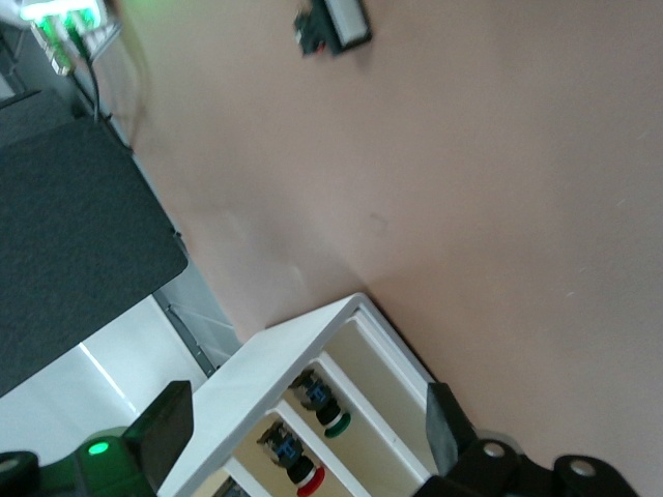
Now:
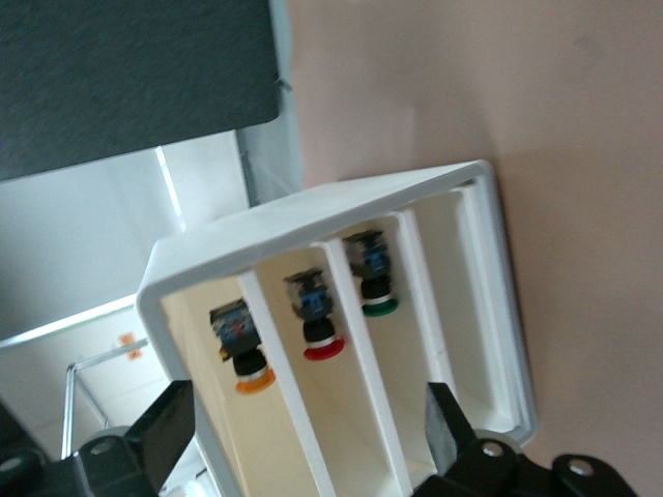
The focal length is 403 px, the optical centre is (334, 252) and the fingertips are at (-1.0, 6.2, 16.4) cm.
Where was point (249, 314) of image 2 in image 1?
[241, 488]
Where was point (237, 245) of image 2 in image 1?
[213, 443]
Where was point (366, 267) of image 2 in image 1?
[314, 402]
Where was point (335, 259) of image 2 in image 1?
[286, 415]
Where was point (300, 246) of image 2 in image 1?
[259, 419]
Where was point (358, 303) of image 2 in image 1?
[319, 435]
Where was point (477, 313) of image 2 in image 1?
[408, 394]
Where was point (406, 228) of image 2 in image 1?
[327, 366]
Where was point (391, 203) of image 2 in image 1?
[310, 354]
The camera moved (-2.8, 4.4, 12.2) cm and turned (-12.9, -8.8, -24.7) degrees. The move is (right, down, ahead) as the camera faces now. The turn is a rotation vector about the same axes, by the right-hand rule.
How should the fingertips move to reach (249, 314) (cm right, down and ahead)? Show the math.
Same point in image 1: (241, 488)
Lens distortion: small, but there's too little parallax to triangulate reliably
Estimated depth: about 33.1 cm
Right of the camera = (x - centre x) * depth / focal length = (249 - 334) * 33.1 / 403 = -7.0 cm
Down from the camera = (y - centre y) * depth / focal length = (314 - 252) * 33.1 / 403 = 5.1 cm
From the fingertips = (right, down, depth) - fingertips = (-7.0, 5.1, 33.1) - (-1.0, 6.2, 16.4) = (-6.0, -1.1, 16.7) cm
Would closing now pinch that exact spot? no
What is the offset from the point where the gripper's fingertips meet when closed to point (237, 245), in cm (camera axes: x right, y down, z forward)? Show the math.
Same point in image 1: (213, 443)
Lens distortion: small
With the camera's turn undone = (213, 443) rotated by (12.9, 8.8, 24.7) degrees = (239, 291)
Disparity in y = 291 - 245 = 46 px
Pixels from centre = 291 - 252 = 39 px
Depth = (focal length * move down - pixels from centre * move ahead) / disparity = (403 * 4.4 - 39 * 12.2) / 46 = (1773.2 - 475.8) / 46 = 1297.4 / 46 = 28.2 cm
Right of the camera = (x - centre x) * depth / focal length = (237 - 334) * 28.2 / 403 = -6.8 cm
Down from the camera = (y - centre y) * depth / focal length = (245 - 252) * 28.2 / 403 = -0.5 cm
From the fingertips = (right, down, depth) - fingertips = (-6.8, -0.5, 28.2) - (-1.0, 6.2, 16.4) = (-5.8, -6.7, 11.8) cm
Would closing now pinch that exact spot? no
